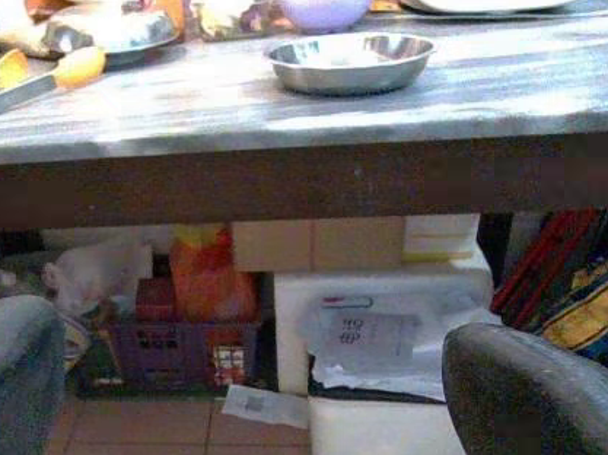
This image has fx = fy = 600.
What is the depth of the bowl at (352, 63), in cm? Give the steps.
Physical size ≈ 13.0 cm
Endpoints: (273, 63), (426, 63)
Size in the image = 426 − 273 = 153 px
Distance from the camera = focal length × physical size / size in the image = 600 × 13.0 / 153 = 51.0 cm
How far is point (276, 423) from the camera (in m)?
1.170
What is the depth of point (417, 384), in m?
0.876
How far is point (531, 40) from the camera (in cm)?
65.3
